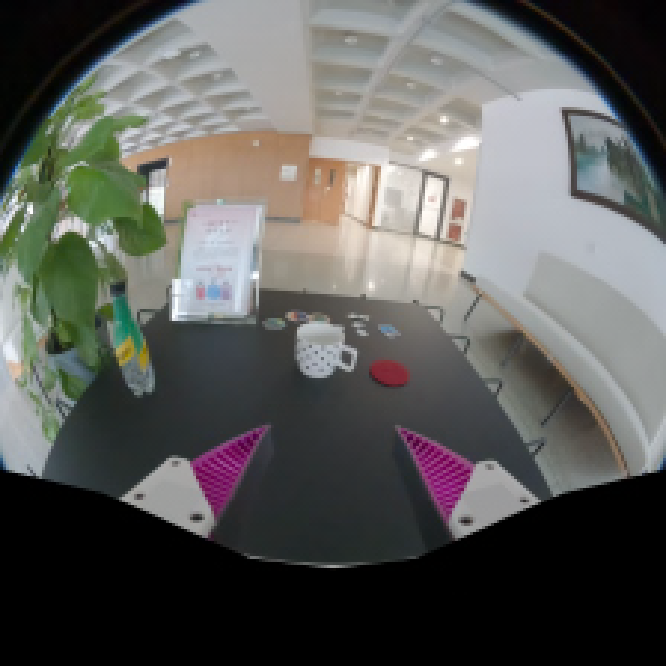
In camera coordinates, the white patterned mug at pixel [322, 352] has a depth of 469 millimetres.
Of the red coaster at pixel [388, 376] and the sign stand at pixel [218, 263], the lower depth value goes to the red coaster.
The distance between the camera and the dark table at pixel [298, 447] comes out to 352 millimetres.
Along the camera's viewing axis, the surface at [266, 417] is 395 millimetres out.
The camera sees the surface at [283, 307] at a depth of 769 millimetres.
